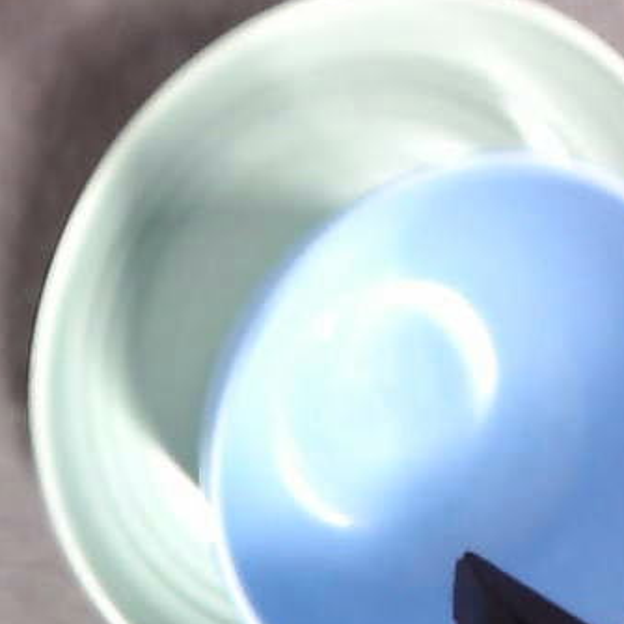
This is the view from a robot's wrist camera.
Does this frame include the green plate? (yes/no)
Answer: Yes
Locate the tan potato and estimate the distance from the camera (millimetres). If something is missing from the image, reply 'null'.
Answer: null
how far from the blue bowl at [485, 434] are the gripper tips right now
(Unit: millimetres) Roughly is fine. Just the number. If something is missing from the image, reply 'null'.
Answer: 156
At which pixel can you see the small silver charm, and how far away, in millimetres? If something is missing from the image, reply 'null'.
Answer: null
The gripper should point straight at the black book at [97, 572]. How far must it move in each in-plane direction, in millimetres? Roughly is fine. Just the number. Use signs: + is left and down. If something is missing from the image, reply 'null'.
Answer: null
